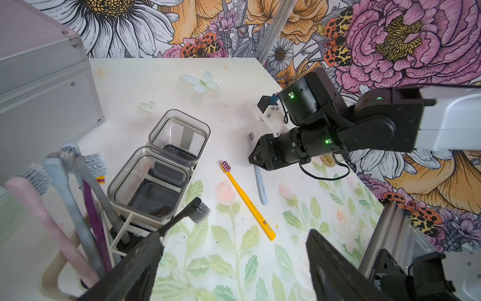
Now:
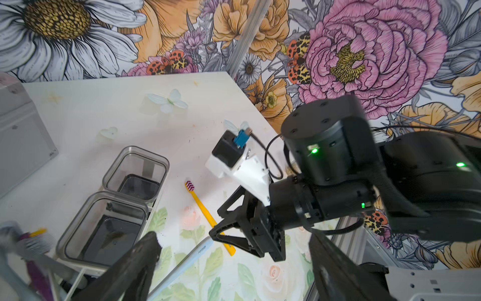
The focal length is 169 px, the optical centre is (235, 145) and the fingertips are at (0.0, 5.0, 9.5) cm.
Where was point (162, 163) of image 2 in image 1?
[202, 131]
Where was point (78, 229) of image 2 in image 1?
[127, 180]
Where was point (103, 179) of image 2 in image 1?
[149, 136]
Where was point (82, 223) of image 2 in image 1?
[130, 175]
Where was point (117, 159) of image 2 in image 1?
[161, 120]
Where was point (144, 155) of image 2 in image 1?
[185, 120]
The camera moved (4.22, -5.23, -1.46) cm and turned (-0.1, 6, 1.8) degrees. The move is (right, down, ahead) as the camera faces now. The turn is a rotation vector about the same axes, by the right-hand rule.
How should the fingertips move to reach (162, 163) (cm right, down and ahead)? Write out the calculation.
In image 1: (202, 131)
Lens distortion: small
With the camera's turn undone = (202, 131) rotated by (0.1, -6, -1.8) degrees = (183, 132)
Disparity in y = 132 - 163 = -31 px
Pixels from centre = 132 - 145 = -13 px
Depth = (focal length × move down - pixels from centre × move ahead) / disparity = (169 × (-5.23) - (-13) × (-1.46)) / (-31) = (-883.87 - 18.98) / (-31) = -902.85 / (-31) = 29.1 cm
Right of the camera ≈ -12.5 cm
Down from the camera ≈ 2.9 cm
Offset = (right, down, depth) - fingertips = (-12.5, 2.9, 29.1) - (0.0, 5.0, 9.5) = (-12.5, -2.1, 19.6) cm
Is that point where the fingertips would close? no
